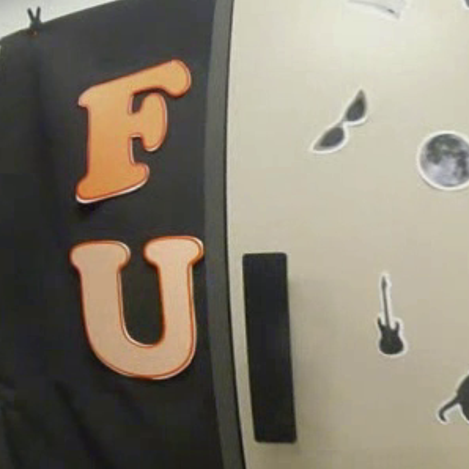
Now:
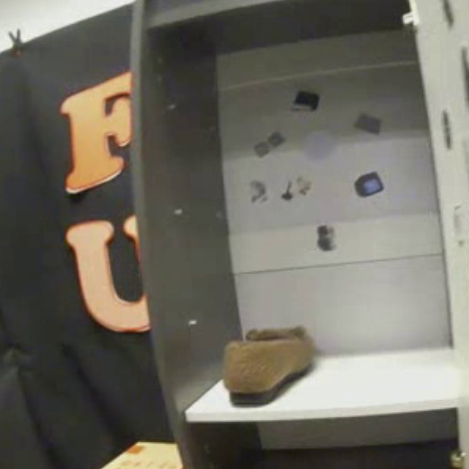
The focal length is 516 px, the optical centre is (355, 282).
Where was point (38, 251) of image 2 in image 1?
[36, 269]
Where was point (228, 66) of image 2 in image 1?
hidden
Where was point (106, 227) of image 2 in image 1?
[121, 249]
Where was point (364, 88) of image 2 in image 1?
hidden
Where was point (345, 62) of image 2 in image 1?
hidden
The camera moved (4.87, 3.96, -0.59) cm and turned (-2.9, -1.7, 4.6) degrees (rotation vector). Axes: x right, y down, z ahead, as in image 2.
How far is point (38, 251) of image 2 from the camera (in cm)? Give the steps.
Match in image 1: (36, 269)
Lens distortion: too large to triangulate
Estimated depth ≈ 105.0 cm
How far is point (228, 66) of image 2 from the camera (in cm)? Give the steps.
Match in image 1: hidden, so can't triangulate
Estimated depth ≈ 80.9 cm
